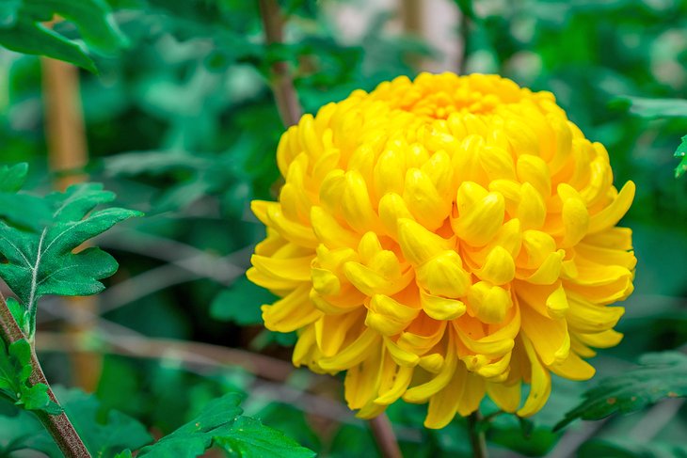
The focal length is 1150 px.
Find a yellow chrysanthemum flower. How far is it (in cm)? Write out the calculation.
Pixel: (445, 245)
Edge pixels: (267, 229), (634, 262)
Size in the image = √((634 − 267)² + (262 − 229)²) = 368 px
True size ≈ 10.8 cm
Depth = focal length × true size ÷ size in the image = 1150 × 10.8 ÷ 368 = 33.8 cm
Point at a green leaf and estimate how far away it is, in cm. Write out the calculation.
Pixel: (241, 303)
Edge pixels: (210, 310), (273, 295)
Size in the image = √((273 − 210)² + (310 − 295)²) = 65 px
True size ≈ 2.3 cm
Depth = focal length × true size ÷ size in the image = 1150 × 2.3 ÷ 65 = 40.7 cm
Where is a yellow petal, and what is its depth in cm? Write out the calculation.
Pixel: (535, 383)
Edge pixels: (525, 337), (535, 412)
Size in the image = √((535 − 525)² + (412 − 337)²) = 76 px
True size ≈ 2.2 cm
Depth = focal length × true size ÷ size in the image = 1150 × 2.2 ÷ 76 = 33.3 cm
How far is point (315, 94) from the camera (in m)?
0.503
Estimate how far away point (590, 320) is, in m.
0.337
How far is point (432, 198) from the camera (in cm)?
32.7
